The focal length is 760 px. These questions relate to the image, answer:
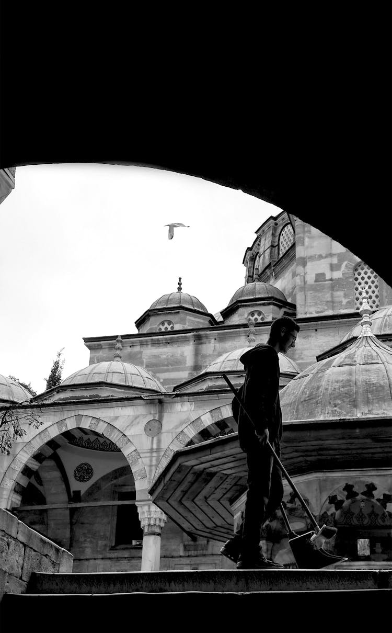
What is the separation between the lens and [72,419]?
19.4 m

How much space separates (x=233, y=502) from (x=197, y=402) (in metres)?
10.4

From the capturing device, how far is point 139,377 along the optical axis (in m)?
21.9

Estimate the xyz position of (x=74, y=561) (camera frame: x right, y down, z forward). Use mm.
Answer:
(-3244, 6536, 20219)

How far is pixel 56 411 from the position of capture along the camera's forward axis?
1959cm

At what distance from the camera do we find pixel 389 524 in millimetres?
6812

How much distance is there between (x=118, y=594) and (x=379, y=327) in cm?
1727

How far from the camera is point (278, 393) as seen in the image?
191 inches

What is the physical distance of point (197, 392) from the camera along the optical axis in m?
18.9

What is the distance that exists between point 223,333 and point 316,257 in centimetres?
401

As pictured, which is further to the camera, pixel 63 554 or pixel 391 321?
pixel 391 321

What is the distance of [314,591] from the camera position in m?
3.84

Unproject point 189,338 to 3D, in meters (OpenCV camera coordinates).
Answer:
(-0.20, 0.72, 24.58)

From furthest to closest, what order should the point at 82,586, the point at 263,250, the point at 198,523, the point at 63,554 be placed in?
the point at 263,250, the point at 198,523, the point at 63,554, the point at 82,586

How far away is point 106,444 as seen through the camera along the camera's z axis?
70.9 feet

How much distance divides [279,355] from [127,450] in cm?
490

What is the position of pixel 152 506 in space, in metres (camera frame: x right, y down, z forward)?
(-1.02, 4.46, 17.77)

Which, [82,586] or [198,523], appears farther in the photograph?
[198,523]

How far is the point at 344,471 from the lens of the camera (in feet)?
23.7

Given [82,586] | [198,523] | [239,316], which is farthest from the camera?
[239,316]

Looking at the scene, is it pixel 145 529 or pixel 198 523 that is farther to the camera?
pixel 145 529

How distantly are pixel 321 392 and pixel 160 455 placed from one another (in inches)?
433

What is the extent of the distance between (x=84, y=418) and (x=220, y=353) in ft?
20.9
